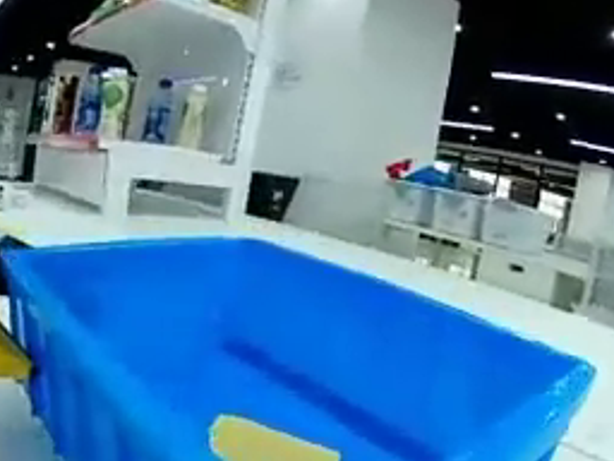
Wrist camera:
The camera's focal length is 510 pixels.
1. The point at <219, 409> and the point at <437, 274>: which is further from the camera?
point at <437, 274>
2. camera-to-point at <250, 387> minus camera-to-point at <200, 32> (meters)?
-0.954
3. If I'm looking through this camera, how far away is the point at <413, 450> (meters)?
0.223
